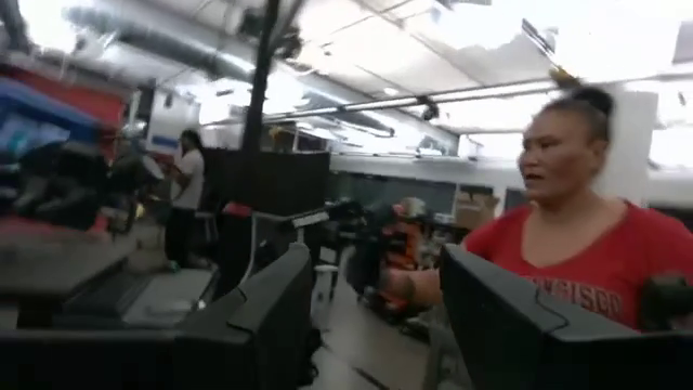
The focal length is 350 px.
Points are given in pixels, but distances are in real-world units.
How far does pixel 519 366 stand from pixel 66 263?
139.8 centimetres

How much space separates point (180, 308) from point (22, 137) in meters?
0.68

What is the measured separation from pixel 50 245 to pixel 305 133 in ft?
12.89

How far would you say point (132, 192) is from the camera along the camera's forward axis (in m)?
0.58

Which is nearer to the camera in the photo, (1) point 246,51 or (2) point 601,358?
(2) point 601,358

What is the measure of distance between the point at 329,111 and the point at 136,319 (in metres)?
4.05

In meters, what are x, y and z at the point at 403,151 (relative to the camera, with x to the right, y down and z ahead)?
(0.746, -0.651, 4.849)

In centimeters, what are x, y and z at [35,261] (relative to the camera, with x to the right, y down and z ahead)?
(-96.9, 19.5, 106.9)

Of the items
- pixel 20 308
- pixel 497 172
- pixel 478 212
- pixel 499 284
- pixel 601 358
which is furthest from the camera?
pixel 497 172

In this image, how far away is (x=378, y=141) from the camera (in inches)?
191.72

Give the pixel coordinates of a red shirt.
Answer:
(590, 270)

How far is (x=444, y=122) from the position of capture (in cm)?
466.7

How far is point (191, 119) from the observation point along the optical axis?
14.927 feet

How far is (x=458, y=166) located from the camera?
15.184 ft

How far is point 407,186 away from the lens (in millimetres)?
4744

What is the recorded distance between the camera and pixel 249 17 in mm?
3650

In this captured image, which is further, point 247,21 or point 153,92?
point 153,92

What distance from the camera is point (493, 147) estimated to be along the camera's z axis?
4527 millimetres
